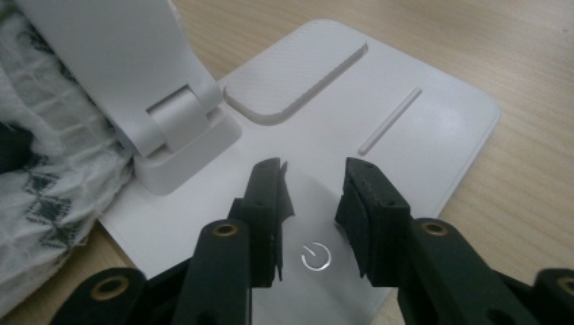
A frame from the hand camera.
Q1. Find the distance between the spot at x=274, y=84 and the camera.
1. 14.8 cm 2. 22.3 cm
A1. 1

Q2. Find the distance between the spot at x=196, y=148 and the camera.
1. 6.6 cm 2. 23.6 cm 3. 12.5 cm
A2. 3

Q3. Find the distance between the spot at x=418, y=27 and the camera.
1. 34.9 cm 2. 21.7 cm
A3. 2

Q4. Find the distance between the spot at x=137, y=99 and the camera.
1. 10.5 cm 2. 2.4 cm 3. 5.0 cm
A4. 1

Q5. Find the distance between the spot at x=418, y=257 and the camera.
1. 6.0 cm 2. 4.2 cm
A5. 1

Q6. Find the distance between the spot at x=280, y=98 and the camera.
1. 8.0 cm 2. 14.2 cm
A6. 2

